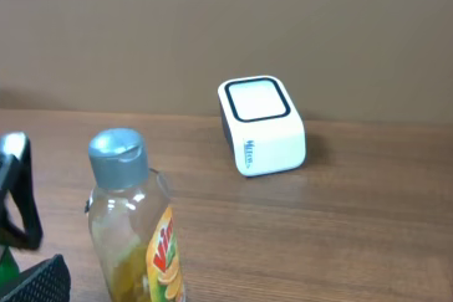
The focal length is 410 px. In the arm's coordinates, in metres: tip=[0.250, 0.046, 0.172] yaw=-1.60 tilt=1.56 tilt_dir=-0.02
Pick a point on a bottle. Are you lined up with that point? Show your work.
Bottle: at (131, 213)
Spot straight below the gripper: below the image
Offset right in the image ~ -0.077 m
Offset up in the image ~ 0.113 m
Image right, in the arm's axes = (cos(yaw), sin(yaw)) = (cos(-1.60), sin(-1.60)) = (-0.029, -1.000)
Image up, in the arm's axes = (-sin(yaw), cos(yaw)) = (1.000, -0.029)
Move = offset right * image right + offset up * image up = -0.077 * (-0.029, -1.000) + 0.113 * (1.000, -0.029) = (0.115, 0.074) m
Target = tip + move = (0.250, 0.046) + (0.115, 0.074) = (0.365, 0.120) m
Length of the move = sqrt(0.115**2 + 0.074**2) = 0.137 m
Lined up (within 0.02 m)? 0.137 >= 0.02, so no
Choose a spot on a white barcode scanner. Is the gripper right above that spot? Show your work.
White barcode scanner: at (263, 124)
Spot straight below the gripper: below the image
Offset right in the image ~ -0.009 m
Offset up in the image ~ 0.369 m
Image right, in the arm's axes = (cos(yaw), sin(yaw)) = (cos(-1.60), sin(-1.60)) = (-0.029, -1.000)
Image up, in the arm's axes = (-sin(yaw), cos(yaw)) = (1.000, -0.029)
Move = offset right * image right + offset up * image up = -0.009 * (-0.029, -1.000) + 0.369 * (1.000, -0.029) = (0.369, -0.002) m
Target = tip + move = (0.250, 0.046) + (0.369, -0.002) = (0.619, 0.044) m
Length of the move = sqrt(0.369**2 + (-0.002)**2) = 0.369 m
Lined up (within 0.02 m)? 0.369 >= 0.02, so no
